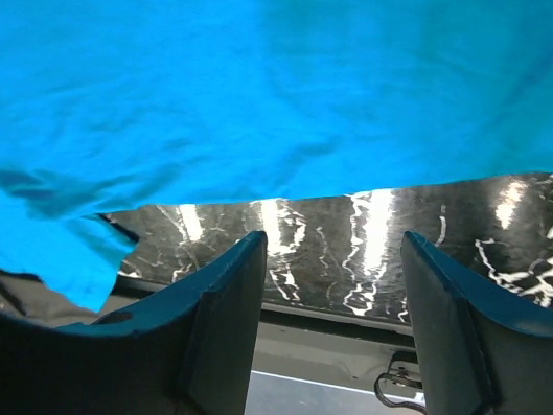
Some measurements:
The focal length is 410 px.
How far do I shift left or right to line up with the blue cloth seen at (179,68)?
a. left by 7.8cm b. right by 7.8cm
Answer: a
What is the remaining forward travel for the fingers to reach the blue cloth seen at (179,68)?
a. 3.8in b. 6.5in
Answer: a
